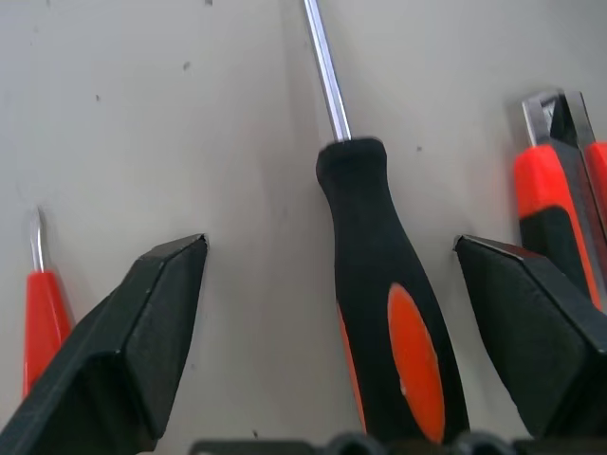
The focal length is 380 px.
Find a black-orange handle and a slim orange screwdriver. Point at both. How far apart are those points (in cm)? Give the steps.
Black-orange handle: pixel (389, 314), depth ≈ 8.2 cm
Slim orange screwdriver: pixel (41, 314), depth ≈ 9.9 cm
Difference in the image plane ≈ 8.9 cm
Depth difference = 9.9 − 8.2 = 1.7 cm
Total distance = √(difference in the image plane² + depth difference²) = √(8.9² + 1.7²) = 9.1 cm
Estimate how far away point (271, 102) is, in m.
0.114
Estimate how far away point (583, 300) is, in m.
0.063
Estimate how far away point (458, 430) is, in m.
0.078
